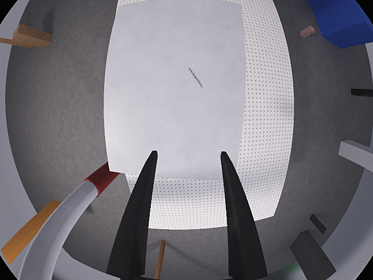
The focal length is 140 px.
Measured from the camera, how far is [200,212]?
0.464 metres

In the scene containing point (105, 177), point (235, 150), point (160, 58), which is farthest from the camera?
point (105, 177)

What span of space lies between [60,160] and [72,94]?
0.889 meters

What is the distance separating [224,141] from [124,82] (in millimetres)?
351

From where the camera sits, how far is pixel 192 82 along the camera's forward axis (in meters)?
0.357

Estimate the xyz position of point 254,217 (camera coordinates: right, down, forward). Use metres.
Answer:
(0.294, 0.332, 0.473)

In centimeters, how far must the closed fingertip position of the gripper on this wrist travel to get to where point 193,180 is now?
30.5

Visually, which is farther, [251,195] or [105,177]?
[105,177]

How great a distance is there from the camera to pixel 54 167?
4.170 feet

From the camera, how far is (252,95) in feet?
1.180

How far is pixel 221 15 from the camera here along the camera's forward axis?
0.296m

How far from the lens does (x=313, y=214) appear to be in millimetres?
1399

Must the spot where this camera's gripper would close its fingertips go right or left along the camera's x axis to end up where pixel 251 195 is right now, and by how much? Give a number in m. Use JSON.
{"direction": "right", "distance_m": 0.243}

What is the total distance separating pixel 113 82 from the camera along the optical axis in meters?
0.358

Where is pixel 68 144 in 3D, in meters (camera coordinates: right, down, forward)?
(-1.361, 0.051, 1.171)

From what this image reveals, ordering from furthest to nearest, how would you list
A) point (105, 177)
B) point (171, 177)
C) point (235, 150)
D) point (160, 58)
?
point (105, 177), point (171, 177), point (235, 150), point (160, 58)

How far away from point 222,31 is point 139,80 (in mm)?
293

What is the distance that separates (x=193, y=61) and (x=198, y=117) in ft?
0.530

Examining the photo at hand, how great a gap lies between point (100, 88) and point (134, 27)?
96.0cm

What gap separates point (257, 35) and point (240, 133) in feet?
1.092

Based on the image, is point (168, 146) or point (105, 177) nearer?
point (168, 146)

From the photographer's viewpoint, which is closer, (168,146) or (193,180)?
(168,146)

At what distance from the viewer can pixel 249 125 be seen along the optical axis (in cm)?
38.2

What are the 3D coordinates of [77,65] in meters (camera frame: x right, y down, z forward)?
(-1.147, -0.776, 0.959)

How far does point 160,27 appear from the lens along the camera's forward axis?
31.3cm

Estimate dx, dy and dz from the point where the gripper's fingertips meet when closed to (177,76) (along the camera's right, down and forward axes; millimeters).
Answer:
(-30, -192, 204)

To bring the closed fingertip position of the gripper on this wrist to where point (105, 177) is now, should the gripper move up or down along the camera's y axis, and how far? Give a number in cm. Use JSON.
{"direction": "down", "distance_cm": 14.5}
